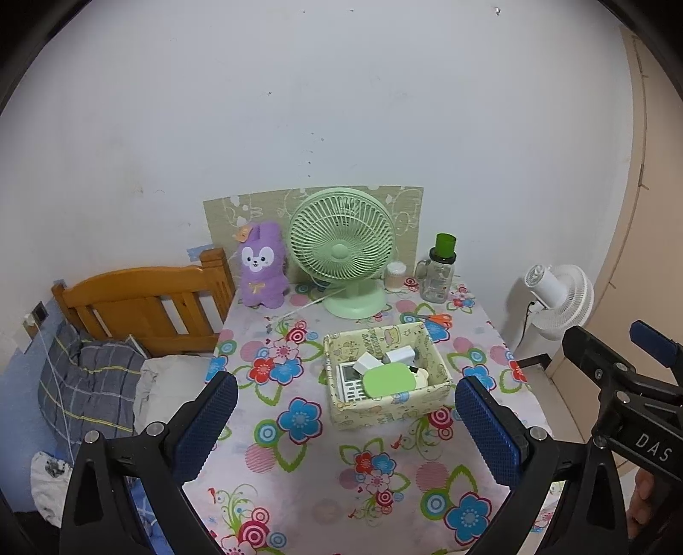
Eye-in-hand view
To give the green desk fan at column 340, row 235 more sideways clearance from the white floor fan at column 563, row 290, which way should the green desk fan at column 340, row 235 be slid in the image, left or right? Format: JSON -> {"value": "left"}
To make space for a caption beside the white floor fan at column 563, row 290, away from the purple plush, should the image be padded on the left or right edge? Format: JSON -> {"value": "right"}
